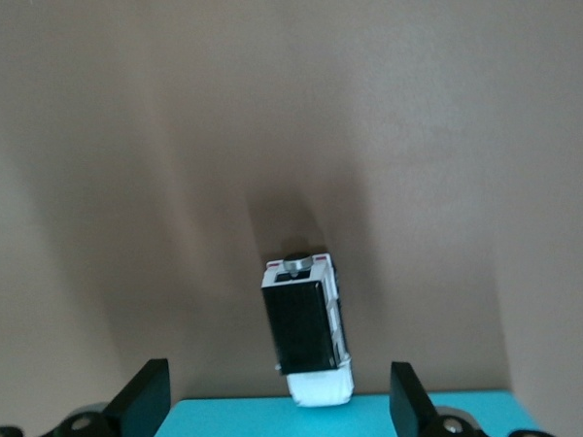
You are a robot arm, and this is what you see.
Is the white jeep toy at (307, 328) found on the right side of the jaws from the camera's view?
Yes
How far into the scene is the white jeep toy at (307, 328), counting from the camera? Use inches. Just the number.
10.4
